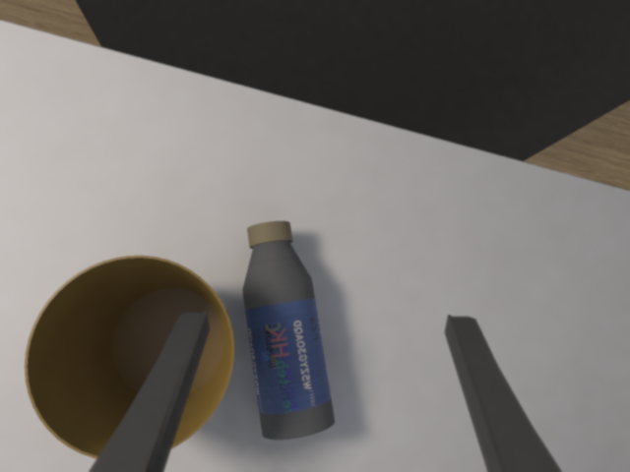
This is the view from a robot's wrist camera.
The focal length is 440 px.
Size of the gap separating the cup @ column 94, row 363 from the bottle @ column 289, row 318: 1 centimeter
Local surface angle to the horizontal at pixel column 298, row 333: 17°
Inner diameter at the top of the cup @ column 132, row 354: 9 centimeters
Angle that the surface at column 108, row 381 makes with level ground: 81°
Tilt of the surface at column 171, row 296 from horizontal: 0°
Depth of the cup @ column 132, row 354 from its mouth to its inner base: 9 centimeters
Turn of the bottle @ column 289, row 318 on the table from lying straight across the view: 81°
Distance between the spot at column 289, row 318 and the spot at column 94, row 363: 12 centimeters
